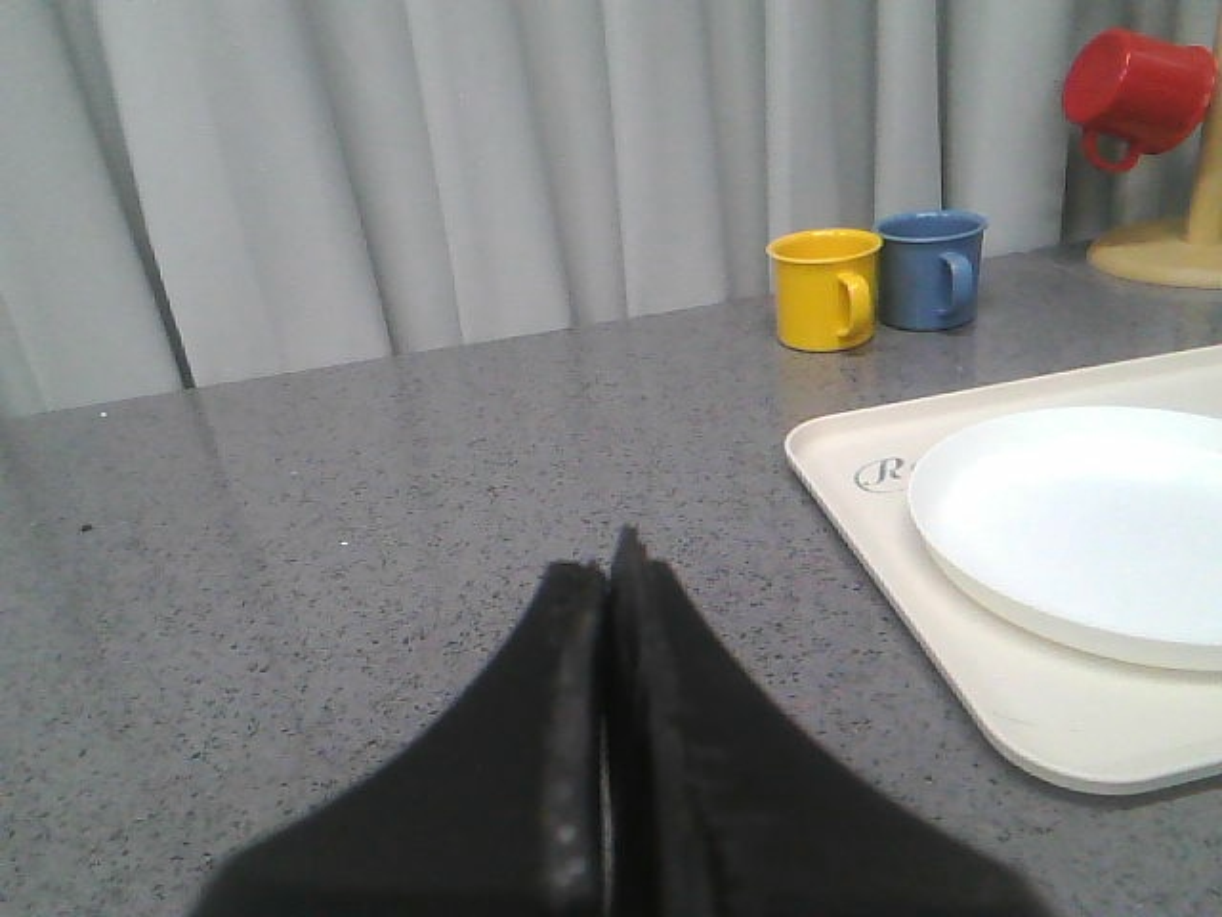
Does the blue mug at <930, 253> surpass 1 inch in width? yes
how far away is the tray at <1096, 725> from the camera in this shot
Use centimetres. Its depth is about 31.7 centimetres.
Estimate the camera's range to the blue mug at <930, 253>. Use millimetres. That's 629 millimetres.
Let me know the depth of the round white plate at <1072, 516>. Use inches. 16.6 inches.
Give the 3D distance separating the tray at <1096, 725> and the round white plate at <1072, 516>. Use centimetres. About 12.8 centimetres, straight-line.
